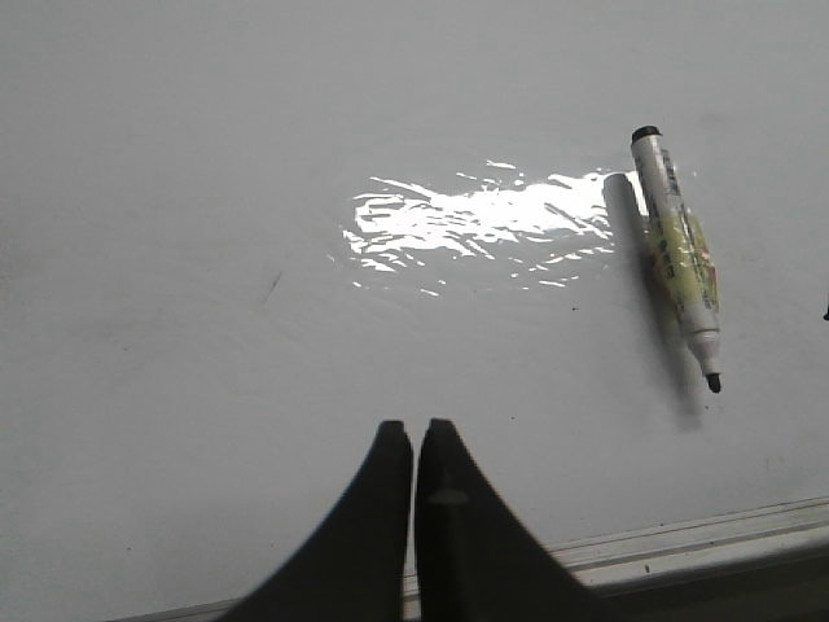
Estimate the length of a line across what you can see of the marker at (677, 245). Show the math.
Physical size ≈ 12.5 cm
Endpoints: (640, 129), (720, 380)
Size in pixels = √((720 - 640)² + (380 - 129)²) = 263 px
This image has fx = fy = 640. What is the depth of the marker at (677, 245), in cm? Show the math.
Depth = focal length × physical size / size in pixels = 640 × 12.5 / 263 = 30.4 cm
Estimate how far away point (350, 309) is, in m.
0.281
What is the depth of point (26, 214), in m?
0.281
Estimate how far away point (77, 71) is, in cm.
31.3
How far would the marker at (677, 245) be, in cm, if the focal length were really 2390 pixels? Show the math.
Depth = focal length × physical size / size in pixels = 2390 × 12.5 / 263 = 113.6 cm
